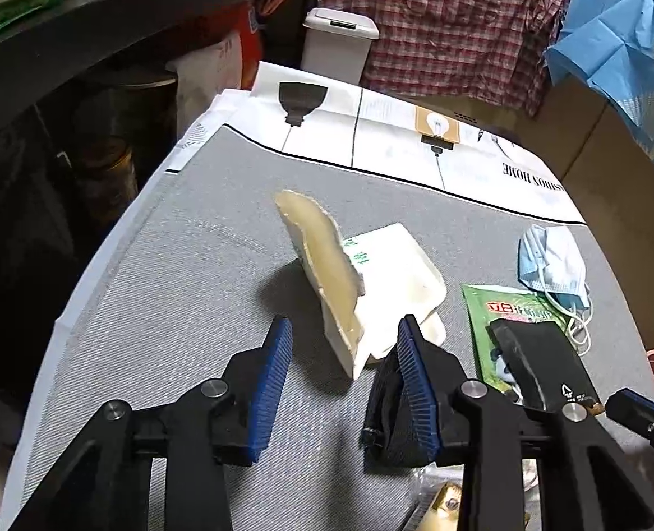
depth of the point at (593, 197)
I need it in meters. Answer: 0.659 m
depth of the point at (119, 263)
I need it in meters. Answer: 0.183 m
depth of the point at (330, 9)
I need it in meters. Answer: 0.831 m
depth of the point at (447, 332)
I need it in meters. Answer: 0.217 m
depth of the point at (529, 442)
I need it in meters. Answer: 0.063 m
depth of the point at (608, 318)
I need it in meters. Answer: 0.245 m
